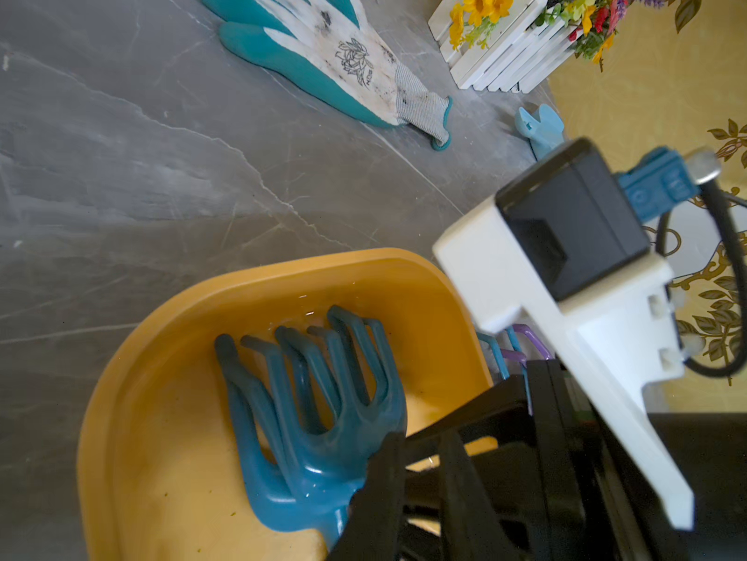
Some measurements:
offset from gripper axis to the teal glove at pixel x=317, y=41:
Left 8.0 centimetres, then up 12.8 centimetres.
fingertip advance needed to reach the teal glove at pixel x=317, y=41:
23.7 centimetres.
